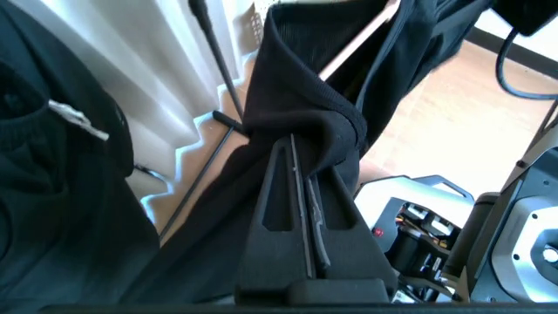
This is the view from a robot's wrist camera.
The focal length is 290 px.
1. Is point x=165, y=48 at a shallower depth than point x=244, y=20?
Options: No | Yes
Yes
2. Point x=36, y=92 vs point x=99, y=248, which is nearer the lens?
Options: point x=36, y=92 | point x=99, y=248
point x=36, y=92
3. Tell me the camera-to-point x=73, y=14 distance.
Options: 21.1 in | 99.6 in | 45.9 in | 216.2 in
21.1 in
